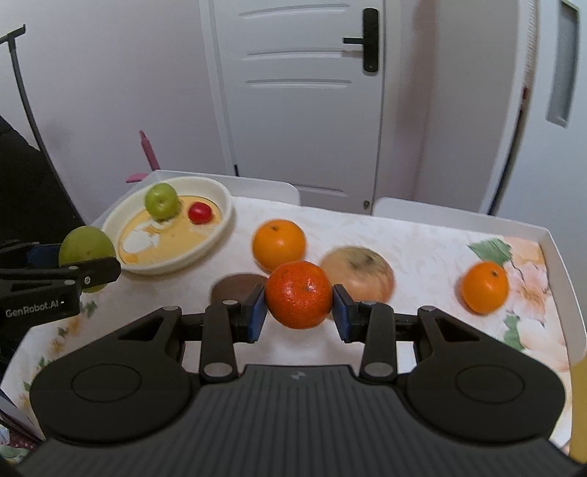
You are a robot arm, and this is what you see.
Q1. Please give distance of point <421, 145> from point <113, 175>. Measure in mm. Format: JSON
A1. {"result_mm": 1251}

Q2. Identify whichever of point <253, 359> and point <113, 175> lies farther from the camera. Format: JSON
A2. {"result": "point <113, 175>"}

Q3. From this vantage point, how far off is point <249, 135> (mm)? Format: JSON
A3. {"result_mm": 1348}

Q4. Distance of point <249, 135> relative to point <409, 62> (mm)? Format: JSON
A4. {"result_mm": 856}

Q5. Quick sanity check: point <409, 62> more than 500 mm out from the camera? Format: JSON
A5. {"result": true}

Q6. Would you say point <108, 131> or point <243, 325> is farther from the camera? Format: JSON
A6. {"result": "point <108, 131>"}

